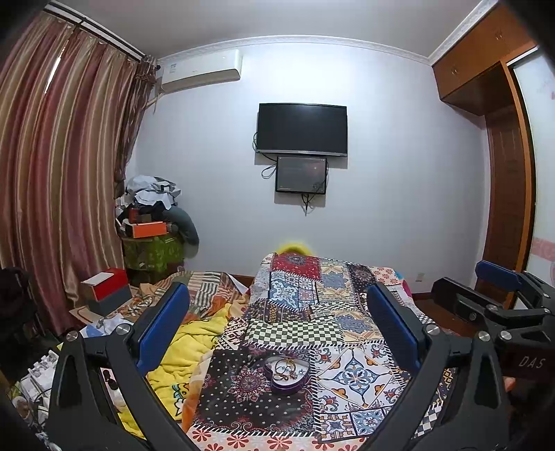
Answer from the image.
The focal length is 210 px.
- camera proximity the piled stand at (153, 236) vs the yellow blanket at (187, 347): The yellow blanket.
- distant one of the purple heart-shaped jewelry box at (287, 375), the surface at (186, 345): The surface at (186, 345).
- the surface at (146, 163) distance from lens: 182 centimeters.
- depth of the television at (301, 128): 158 centimeters.
- sensor-to-surface at (182, 275) distance: 122 centimeters.
